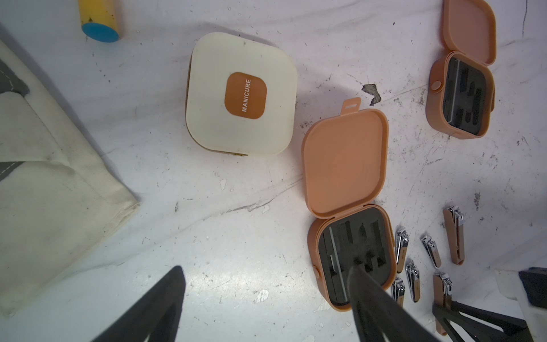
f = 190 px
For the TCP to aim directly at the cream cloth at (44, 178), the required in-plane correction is 8 in left and 0 in up.
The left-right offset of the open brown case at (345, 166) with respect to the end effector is 3 in right.
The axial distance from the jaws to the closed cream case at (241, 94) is 5 in.
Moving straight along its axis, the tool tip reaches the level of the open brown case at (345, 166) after 5 in.
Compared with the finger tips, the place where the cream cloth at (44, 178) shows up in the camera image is higher.
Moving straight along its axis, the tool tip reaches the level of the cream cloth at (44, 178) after 3 in.
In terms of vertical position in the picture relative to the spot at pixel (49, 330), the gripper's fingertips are further up.
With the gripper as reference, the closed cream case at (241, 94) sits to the left.
